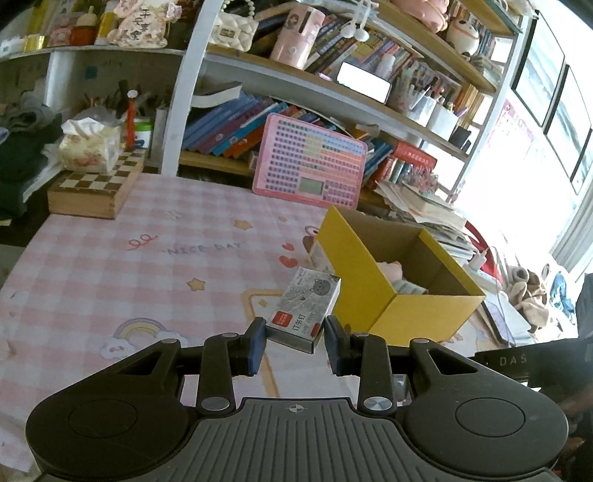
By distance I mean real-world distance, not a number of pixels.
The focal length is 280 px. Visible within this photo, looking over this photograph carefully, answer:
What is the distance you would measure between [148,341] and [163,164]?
1.576 ft

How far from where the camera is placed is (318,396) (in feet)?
0.960

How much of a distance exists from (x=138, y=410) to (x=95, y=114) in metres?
0.736

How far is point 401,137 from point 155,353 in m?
1.193

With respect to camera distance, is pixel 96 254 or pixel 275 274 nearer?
pixel 96 254

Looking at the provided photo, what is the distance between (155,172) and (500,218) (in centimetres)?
201.0

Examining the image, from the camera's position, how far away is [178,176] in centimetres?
65.5

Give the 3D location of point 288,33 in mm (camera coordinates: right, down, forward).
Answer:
(-22, -512, 483)

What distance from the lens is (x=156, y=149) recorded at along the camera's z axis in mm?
625

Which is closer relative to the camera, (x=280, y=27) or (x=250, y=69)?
(x=280, y=27)

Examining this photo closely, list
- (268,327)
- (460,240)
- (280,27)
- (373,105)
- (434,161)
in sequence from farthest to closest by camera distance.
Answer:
1. (434,161)
2. (460,240)
3. (373,105)
4. (280,27)
5. (268,327)

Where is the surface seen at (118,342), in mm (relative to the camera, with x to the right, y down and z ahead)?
(-200, 96, 252)

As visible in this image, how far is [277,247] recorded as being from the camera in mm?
521

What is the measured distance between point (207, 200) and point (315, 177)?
30.6cm

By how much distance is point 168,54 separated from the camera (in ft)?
2.074

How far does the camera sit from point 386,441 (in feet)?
0.152

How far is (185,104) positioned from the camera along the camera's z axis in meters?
0.523

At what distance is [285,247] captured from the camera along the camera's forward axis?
1.741ft

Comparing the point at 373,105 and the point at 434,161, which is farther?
the point at 434,161

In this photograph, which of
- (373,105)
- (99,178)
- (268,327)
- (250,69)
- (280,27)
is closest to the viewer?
(268,327)

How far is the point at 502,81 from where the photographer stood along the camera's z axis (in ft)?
2.089

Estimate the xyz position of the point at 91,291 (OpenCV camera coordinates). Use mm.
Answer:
(-266, 46, 283)

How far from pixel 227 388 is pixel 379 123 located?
3.483 feet
